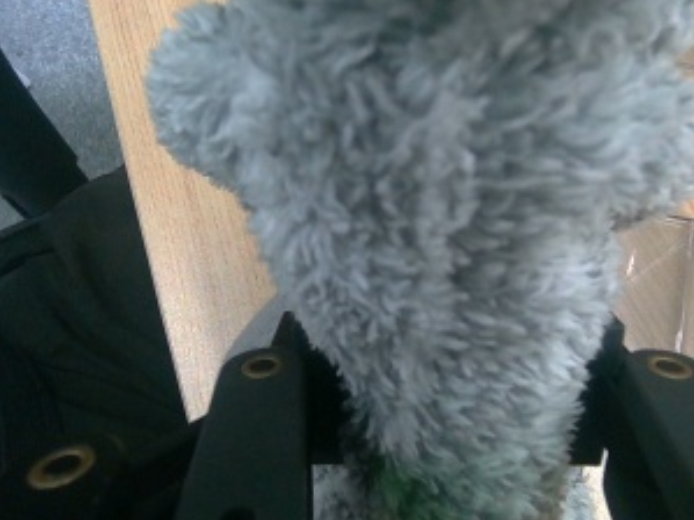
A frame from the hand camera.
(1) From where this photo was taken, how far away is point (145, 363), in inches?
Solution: 9.7 in
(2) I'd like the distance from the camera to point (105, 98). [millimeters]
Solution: 992 mm
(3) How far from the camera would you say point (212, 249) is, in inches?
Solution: 6.5 in
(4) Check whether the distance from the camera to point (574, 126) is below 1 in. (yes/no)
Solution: No
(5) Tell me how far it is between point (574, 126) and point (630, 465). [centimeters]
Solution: 4.5 cm
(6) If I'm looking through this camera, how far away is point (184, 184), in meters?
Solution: 0.173 m
